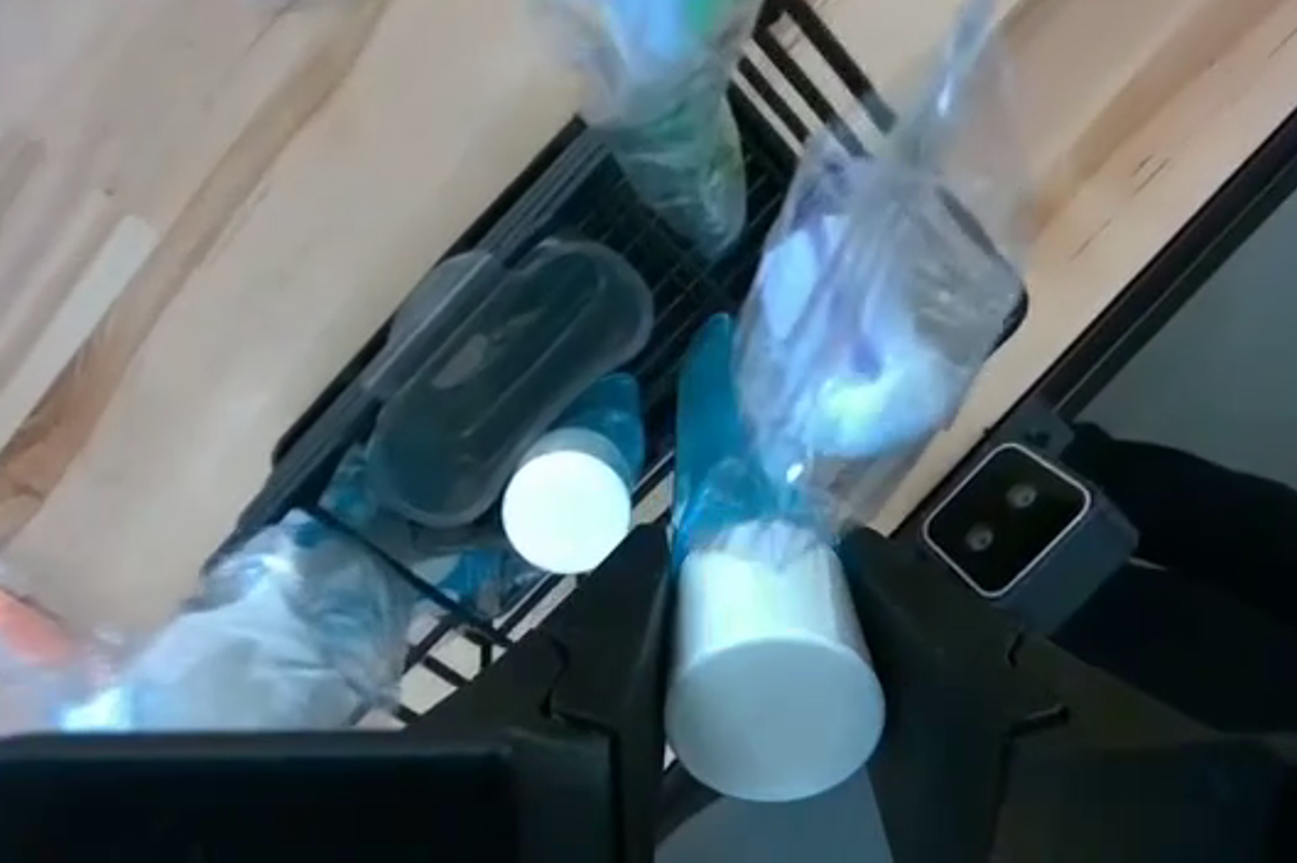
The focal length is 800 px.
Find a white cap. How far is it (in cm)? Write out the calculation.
Location: (567, 494)
Opposite edges: (567, 430), (567, 572)
Apparent span = 572 - 430 = 142 px
Actual span: about 2.5 cm
Distance from the camera = focal length * actual span / apparent span = 800 * 2.5 / 142 = 14.1 cm
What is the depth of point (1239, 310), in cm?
127.6
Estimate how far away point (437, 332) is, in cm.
13.6
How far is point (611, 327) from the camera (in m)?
0.142
